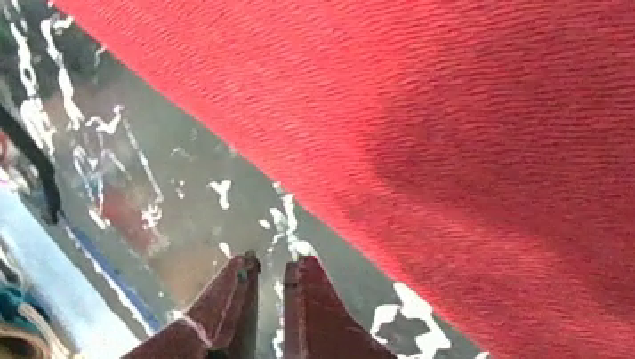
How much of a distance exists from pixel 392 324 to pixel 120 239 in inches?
8.28

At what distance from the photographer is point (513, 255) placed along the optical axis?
0.478 feet

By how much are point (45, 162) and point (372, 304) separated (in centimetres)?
26.2

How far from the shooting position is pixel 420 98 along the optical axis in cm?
14.0

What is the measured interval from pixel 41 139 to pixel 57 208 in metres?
0.080

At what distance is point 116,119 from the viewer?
28.6 cm

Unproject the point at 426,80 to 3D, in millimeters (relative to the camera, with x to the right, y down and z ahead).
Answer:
(19, -17, 136)

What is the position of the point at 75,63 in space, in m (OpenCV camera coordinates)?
(-0.090, -0.043, 0.285)

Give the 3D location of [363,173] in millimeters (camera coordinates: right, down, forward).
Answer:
(10, -1, 167)

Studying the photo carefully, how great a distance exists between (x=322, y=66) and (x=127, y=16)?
0.081 metres

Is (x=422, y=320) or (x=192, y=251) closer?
(x=422, y=320)

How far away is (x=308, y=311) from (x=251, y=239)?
0.475ft

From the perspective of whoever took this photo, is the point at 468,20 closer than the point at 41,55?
Yes

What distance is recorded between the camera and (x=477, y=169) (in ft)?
0.457

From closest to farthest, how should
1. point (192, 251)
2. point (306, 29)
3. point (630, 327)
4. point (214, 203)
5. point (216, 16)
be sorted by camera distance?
point (630, 327)
point (306, 29)
point (216, 16)
point (214, 203)
point (192, 251)

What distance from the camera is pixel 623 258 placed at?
12.6cm

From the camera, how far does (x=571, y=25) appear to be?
4.23 inches

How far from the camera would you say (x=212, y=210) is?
0.263 meters

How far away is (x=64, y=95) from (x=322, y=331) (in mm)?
247

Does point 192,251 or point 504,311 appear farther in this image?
point 192,251

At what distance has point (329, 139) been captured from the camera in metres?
0.169

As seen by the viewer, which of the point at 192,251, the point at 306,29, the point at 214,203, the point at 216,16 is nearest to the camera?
the point at 306,29

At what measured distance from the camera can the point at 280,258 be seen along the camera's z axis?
0.241m
